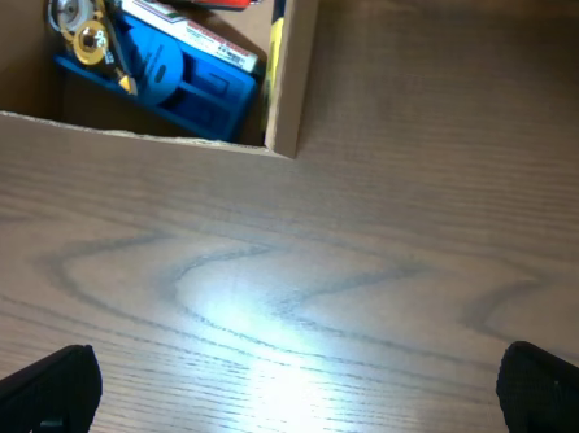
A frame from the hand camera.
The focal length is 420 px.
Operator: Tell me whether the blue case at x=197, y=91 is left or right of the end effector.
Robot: left
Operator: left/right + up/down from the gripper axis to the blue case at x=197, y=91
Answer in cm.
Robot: left by 6.9, up by 3.3
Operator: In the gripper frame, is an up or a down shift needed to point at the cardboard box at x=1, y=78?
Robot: up
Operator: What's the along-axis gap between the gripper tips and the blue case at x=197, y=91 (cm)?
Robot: 22.7
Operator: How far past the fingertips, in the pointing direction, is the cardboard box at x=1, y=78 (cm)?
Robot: 20.5
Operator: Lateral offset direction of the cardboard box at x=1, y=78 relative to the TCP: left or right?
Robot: left
